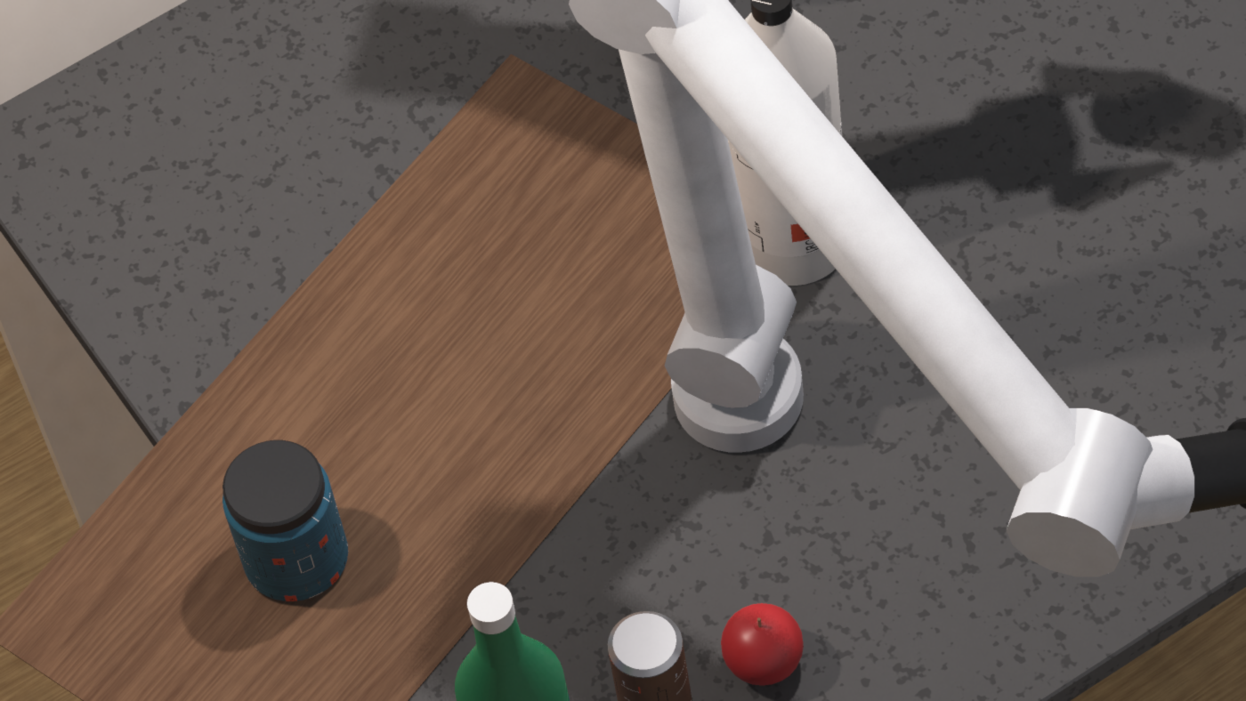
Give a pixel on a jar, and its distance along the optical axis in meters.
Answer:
[284,520], 2.886 meters

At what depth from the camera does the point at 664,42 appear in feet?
8.501

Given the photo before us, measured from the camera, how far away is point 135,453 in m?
3.732

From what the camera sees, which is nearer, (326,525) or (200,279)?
(326,525)

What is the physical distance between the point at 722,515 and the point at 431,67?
0.498 meters

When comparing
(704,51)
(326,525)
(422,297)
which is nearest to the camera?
(704,51)

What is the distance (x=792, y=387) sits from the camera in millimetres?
3002

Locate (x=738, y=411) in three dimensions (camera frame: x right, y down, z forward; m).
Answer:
(0.087, 0.046, 2.995)

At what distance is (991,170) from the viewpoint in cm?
313.9

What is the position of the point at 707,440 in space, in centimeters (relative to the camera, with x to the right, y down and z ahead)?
(6.4, 6.9, 300.9)

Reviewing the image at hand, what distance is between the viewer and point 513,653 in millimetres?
2654

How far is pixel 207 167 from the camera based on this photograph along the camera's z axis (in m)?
3.210

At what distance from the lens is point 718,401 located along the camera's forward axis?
2.970m

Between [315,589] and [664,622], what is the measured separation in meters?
0.315

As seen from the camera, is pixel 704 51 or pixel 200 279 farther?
pixel 200 279

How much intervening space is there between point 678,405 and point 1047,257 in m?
0.322

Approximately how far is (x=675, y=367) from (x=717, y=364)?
40 millimetres

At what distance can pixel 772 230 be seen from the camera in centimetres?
303.5
